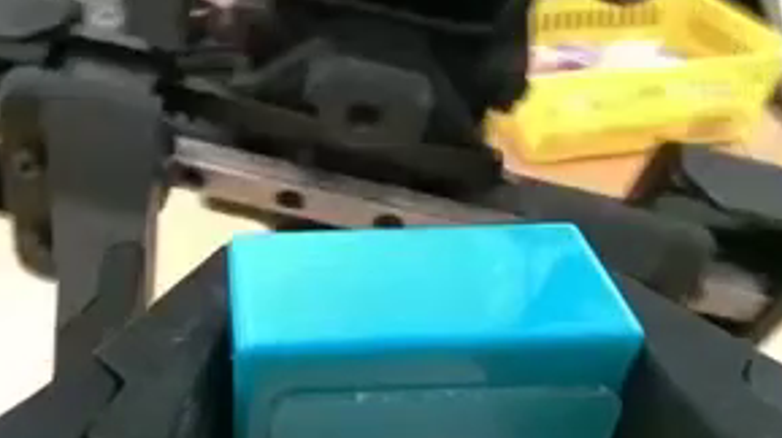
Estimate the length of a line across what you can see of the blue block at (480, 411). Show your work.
True span ≈ 3.5 cm
Edges: (235, 418), (619, 408)
Span in pixels = √((619 - 235)² + (418 - 408)²) = 384 px
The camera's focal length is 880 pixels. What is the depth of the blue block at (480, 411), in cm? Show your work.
Distance from the camera = focal length · true span / span in pixels = 880 · 3.5 / 384 = 8.0 cm
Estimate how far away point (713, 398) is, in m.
0.066
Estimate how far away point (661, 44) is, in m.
0.539
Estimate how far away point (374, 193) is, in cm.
17.1
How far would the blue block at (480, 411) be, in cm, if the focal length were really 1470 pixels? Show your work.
Distance from the camera = focal length · true span / span in pixels = 1470 · 3.5 / 384 = 13.4 cm
